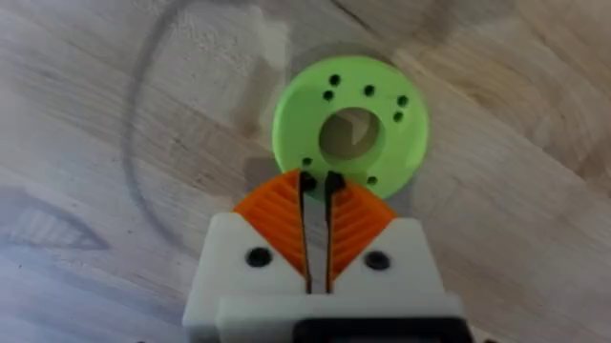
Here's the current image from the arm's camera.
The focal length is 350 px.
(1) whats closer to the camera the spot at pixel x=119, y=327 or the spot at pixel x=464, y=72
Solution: spot at pixel x=464, y=72
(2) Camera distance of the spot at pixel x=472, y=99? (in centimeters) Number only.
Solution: 21.0
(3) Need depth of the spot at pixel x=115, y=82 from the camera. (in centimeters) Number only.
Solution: 19.2
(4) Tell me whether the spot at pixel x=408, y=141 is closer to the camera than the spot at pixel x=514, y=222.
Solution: yes
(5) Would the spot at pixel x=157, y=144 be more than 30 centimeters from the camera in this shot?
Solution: no
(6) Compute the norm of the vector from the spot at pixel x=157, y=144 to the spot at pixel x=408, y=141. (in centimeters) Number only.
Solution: 15.0
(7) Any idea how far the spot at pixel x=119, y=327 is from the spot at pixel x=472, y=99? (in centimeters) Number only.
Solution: 29.3
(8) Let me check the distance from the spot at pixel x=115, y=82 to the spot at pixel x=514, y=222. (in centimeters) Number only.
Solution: 27.2
